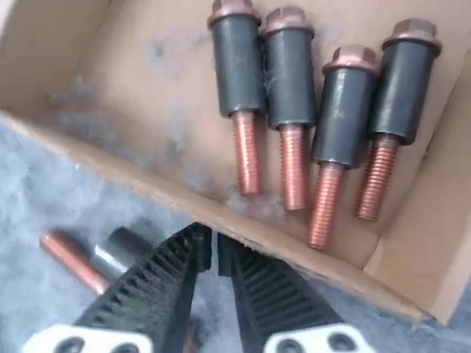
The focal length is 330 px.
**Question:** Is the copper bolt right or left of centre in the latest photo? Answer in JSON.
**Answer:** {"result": "right"}

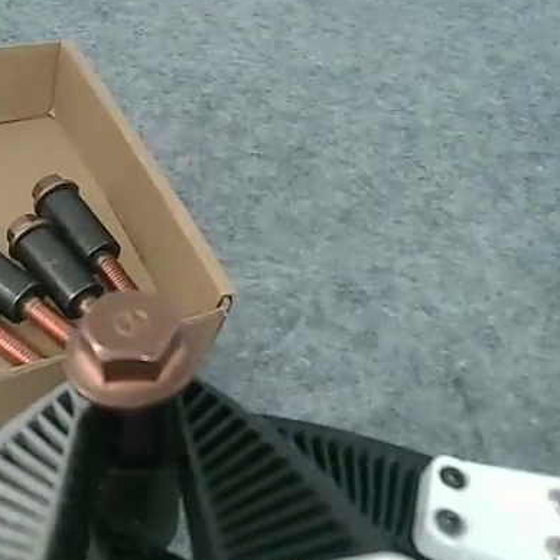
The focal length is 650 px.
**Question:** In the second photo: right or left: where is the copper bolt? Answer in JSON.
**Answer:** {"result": "left"}

